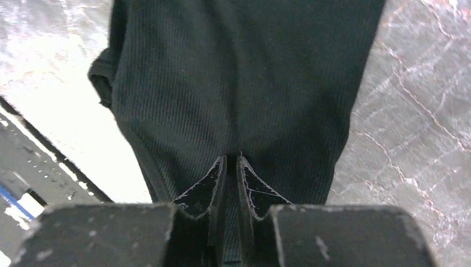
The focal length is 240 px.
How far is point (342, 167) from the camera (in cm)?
14.4
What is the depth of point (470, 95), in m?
0.123
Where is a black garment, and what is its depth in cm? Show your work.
Location: (224, 76)
Edge pixels: (101, 101), (354, 101)
Apparent span = 354 - 101 = 253 px
Actual span ≈ 15.7 cm
Distance = focal length × actual span / apparent span = 240 × 15.7 / 253 = 14.9 cm
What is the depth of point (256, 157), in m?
0.147
